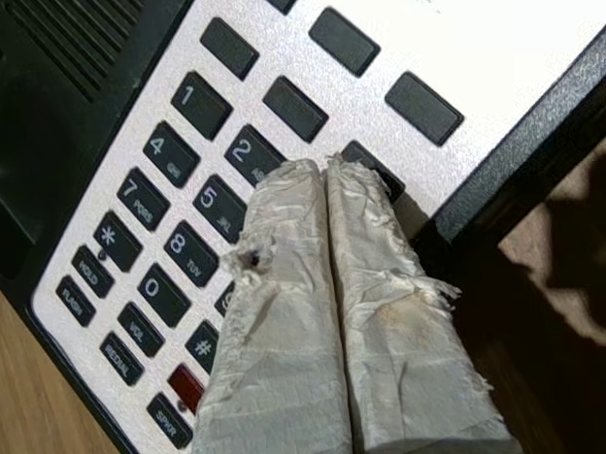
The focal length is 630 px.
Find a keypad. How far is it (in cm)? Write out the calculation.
Position in the image: (168, 301)
Edges: (145, 276), (182, 316)
Size in the image = sqrt((182 - 145)^2 + (316 - 276)^2) = 54 px
True size ≈ 1.4 cm
Distance = focal length * true size / size in the image = 630 * 1.4 / 54 = 16.3 cm
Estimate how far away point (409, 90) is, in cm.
12.1
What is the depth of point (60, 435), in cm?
23.2
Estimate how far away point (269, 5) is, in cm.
13.5
